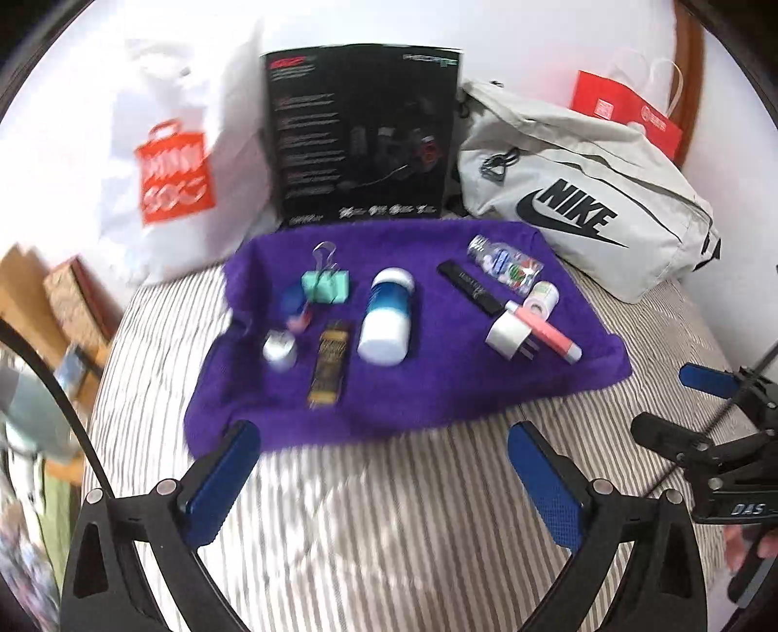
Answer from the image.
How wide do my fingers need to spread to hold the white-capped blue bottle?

About 3 cm

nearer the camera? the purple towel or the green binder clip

The purple towel

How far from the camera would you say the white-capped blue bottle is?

About 21 cm

